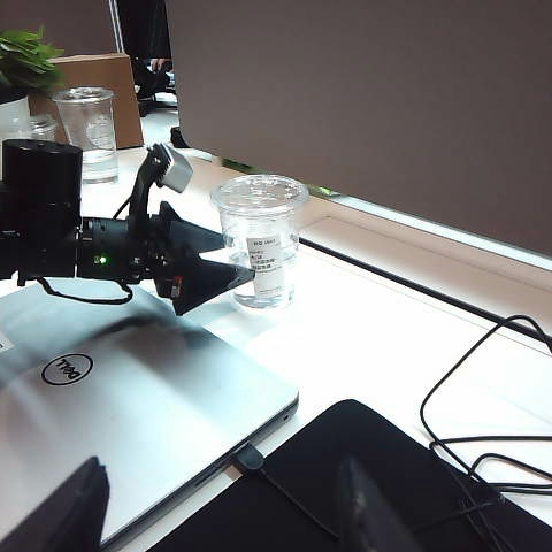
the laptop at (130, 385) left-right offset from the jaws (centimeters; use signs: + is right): -10.9
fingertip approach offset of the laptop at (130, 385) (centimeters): 24.2
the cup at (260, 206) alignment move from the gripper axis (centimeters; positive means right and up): -1.1, -11.6
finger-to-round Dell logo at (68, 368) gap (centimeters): 37.7
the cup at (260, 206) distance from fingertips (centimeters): 39.6
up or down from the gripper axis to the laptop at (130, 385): down
